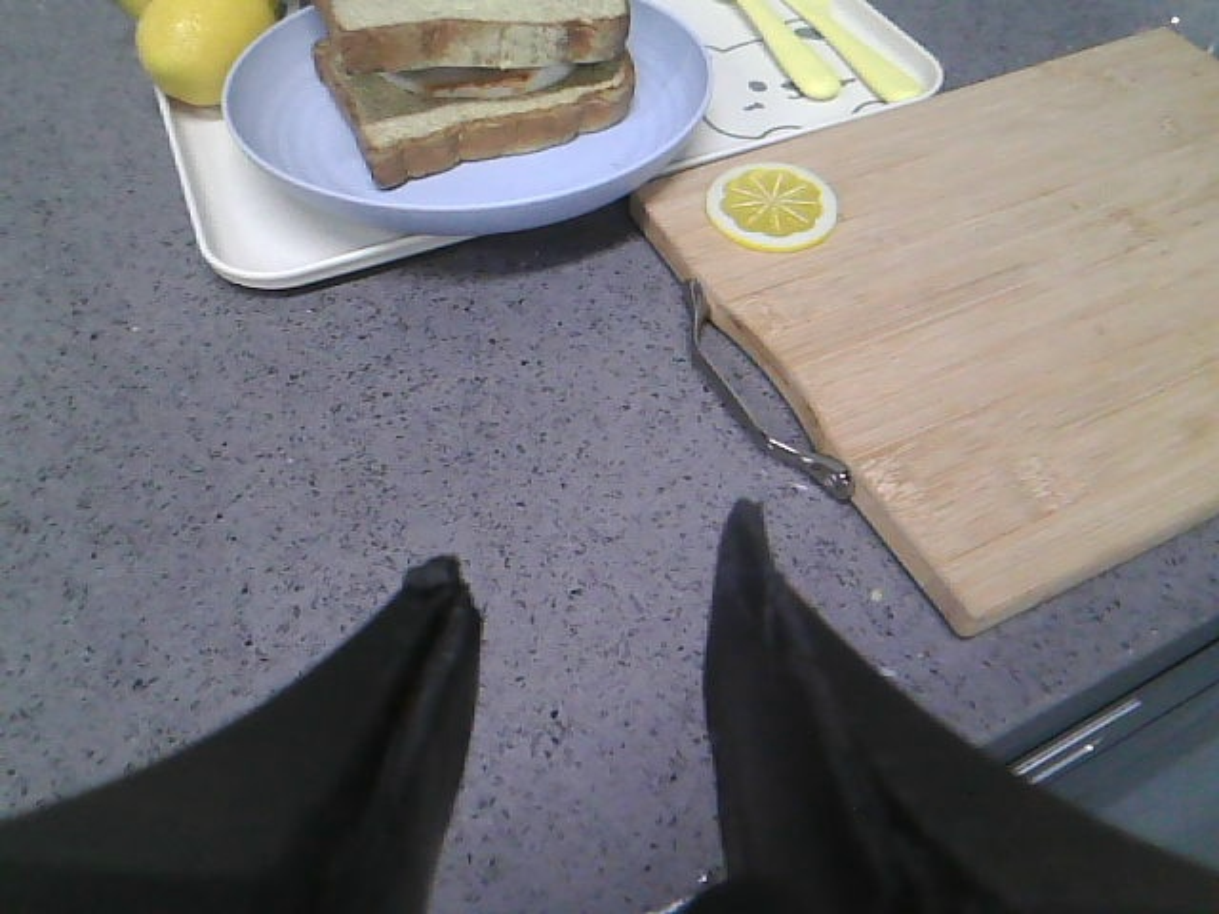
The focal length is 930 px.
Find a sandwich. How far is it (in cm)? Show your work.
Position in the image: (442, 84)
Edge pixels: (332, 94), (633, 94)
Size in pixels = 633 - 332 = 301 px
Physical size ~ 14.1 cm
Depth = focal length * physical size / size in pixels = 930 * 14.1 / 301 = 43.6 cm
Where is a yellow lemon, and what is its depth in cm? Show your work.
Position in the image: (768, 204)
Edge pixels: (707, 206), (837, 206)
Size in pixels = 837 - 707 = 130 px
Physical size ~ 5.6 cm
Depth = focal length * physical size / size in pixels = 930 * 5.6 / 130 = 40.1 cm
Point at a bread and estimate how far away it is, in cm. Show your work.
Position in the image: (378, 33)
Edge pixels: (330, 36), (625, 36)
Size in pixels = 625 - 330 = 295 px
Physical size ~ 13.0 cm
Depth = focal length * physical size / size in pixels = 930 * 13.0 / 295 = 41.0 cm
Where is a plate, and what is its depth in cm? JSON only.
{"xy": [286, 122], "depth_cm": 45.0}
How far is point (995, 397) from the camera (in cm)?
34.4
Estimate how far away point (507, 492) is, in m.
0.335
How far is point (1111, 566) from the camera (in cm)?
31.3
